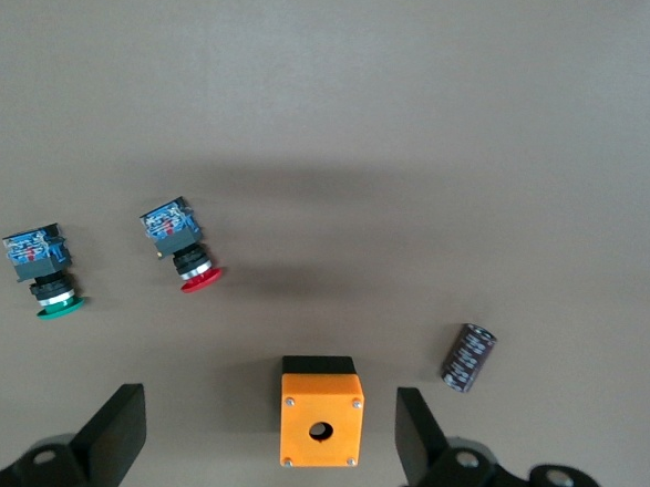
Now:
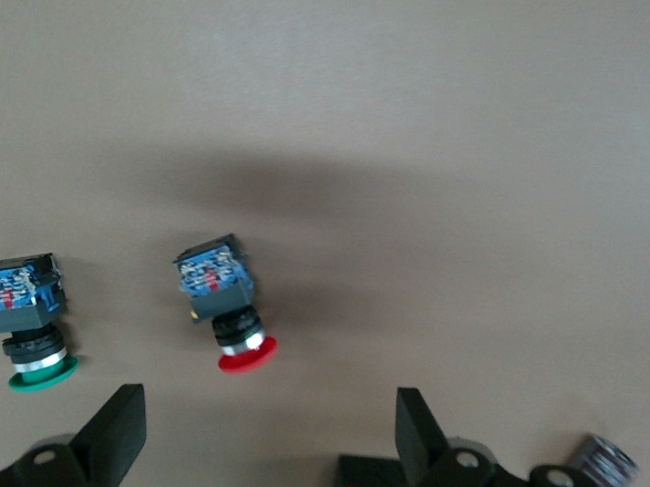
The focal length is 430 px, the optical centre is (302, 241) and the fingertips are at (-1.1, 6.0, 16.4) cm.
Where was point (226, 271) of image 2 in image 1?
[176, 219]
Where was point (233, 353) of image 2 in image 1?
[188, 278]
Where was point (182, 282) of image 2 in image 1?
[147, 231]
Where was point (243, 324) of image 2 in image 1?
[193, 257]
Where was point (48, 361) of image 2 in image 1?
[61, 297]
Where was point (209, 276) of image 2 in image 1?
[165, 224]
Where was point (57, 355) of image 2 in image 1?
[67, 293]
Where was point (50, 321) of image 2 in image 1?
[60, 269]
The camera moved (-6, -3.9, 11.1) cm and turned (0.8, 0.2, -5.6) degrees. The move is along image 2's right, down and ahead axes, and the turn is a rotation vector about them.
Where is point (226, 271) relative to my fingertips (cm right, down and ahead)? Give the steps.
Same point in image 1: (176, 219)
Lens distortion: small
With the camera's turn undone = (176, 219) rotated by (-0.8, -0.2, 5.6) degrees = (177, 213)
Parallax in y = 213 - 271 = -58 px
Pixels from centre = 213 - 241 = -28 px
Depth = (focal length × move down - pixels from centre × move ahead) / parallax = (430 × (-3.9) - (-28) × 11.1) / (-58) = (-1677 - (-310.8)) / (-58) = -1366.2 / (-58) = 23.6 cm
Right of the camera = (x - centre x) × depth / focal length = (226 - 302) × 23.6 / 430 = -4.2 cm
Down from the camera = (y - centre y) × depth / focal length = (271 - 241) × 23.6 / 430 = 1.6 cm
Offset = (right, down, depth) - fingertips = (-4.2, 1.6, 23.6) - (-1.1, 6.0, 16.4) = (-3.1, -4.4, 7.2) cm
Between the fingers? no
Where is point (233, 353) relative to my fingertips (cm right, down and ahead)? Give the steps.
Same point in image 1: (188, 278)
Lens distortion: small
With the camera's turn undone = (188, 278) rotated by (-0.8, -0.2, 5.6) degrees = (183, 273)
Parallax in y = 273 - 353 = -80 px
Pixels from centre = 273 - 241 = 32 px
Depth = (focal length × move down - pixels from centre × move ahead) / parallax = (430 × (-3.9) - 32 × 11.1) / (-80) = (-1677 - 355.2) / (-80) = -2032.2 / (-80) = 25.4 cm
Right of the camera = (x - centre x) × depth / focal length = (233 - 302) × 25.4 / 430 = -4.1 cm
Down from the camera = (y - centre y) × depth / focal length = (353 - 241) × 25.4 / 430 = 6.6 cm
Offset = (right, down, depth) - fingertips = (-4.1, 6.6, 25.4) - (-1.1, 6.0, 16.4) = (-3.0, 0.6, 9.0) cm
Between the fingers? no
